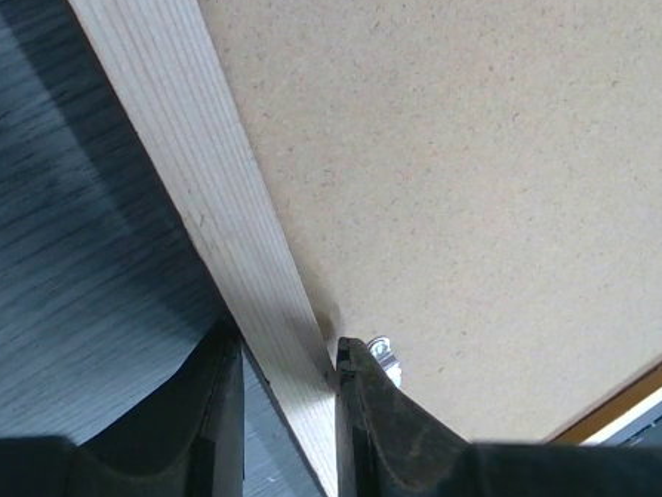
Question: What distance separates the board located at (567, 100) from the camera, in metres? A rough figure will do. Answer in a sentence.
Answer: The board located at (567, 100) is at a depth of 0.15 metres.

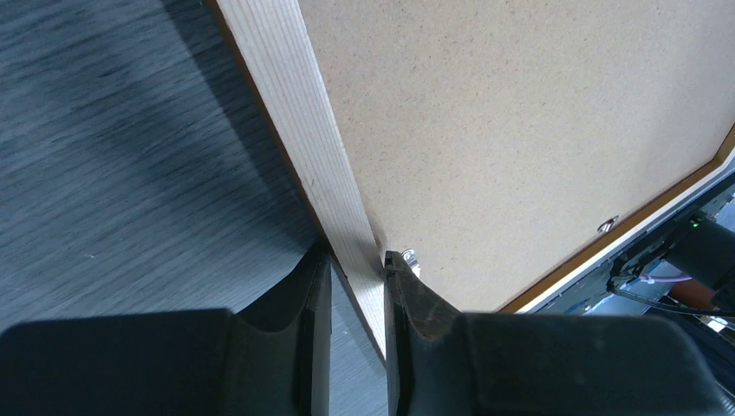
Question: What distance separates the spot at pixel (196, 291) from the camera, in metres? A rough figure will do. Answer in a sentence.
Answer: The spot at pixel (196, 291) is at a depth of 0.13 metres.

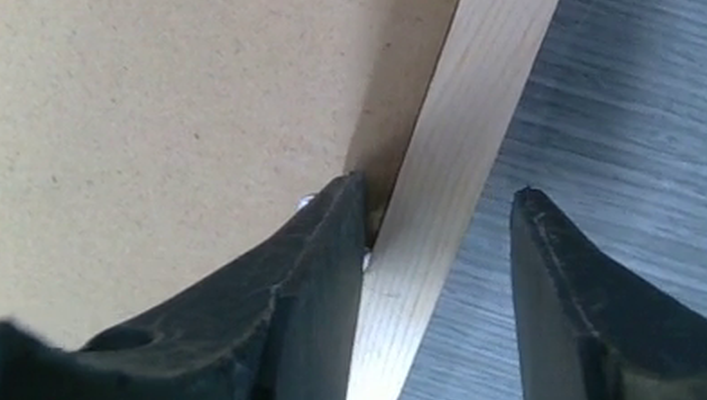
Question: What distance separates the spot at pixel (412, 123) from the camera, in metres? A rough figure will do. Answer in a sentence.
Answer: The spot at pixel (412, 123) is at a depth of 0.14 metres.

